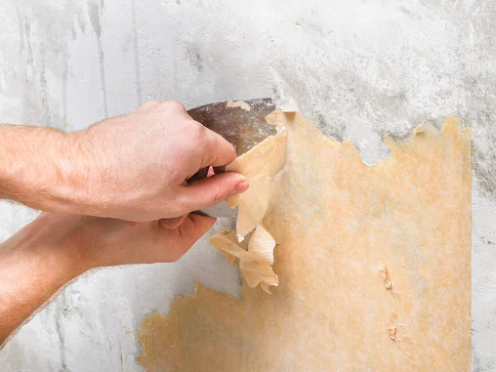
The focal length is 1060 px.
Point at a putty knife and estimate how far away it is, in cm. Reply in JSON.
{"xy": [235, 132], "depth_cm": 87.4}
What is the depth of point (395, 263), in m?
0.817
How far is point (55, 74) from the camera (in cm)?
104.6
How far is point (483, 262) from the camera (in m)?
0.771
